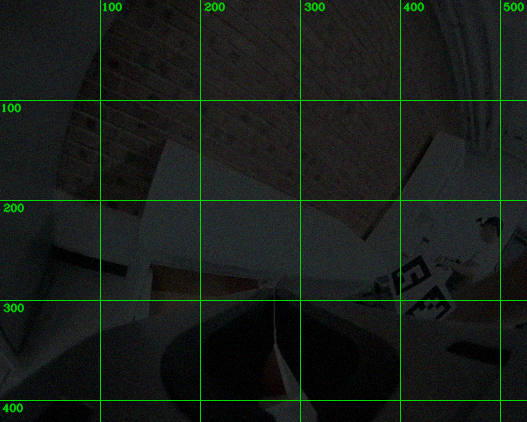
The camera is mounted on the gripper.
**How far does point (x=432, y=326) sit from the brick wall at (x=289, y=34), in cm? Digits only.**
100.0

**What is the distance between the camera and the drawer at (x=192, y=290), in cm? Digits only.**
47.5

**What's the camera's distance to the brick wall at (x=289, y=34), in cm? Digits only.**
64.2

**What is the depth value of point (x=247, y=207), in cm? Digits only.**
59.6

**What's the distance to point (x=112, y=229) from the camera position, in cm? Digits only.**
78.6

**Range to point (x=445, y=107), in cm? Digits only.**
133.4

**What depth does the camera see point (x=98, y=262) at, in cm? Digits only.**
80.5

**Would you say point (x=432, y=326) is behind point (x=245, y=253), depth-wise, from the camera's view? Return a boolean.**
False

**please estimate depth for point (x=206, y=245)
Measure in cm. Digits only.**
32.2

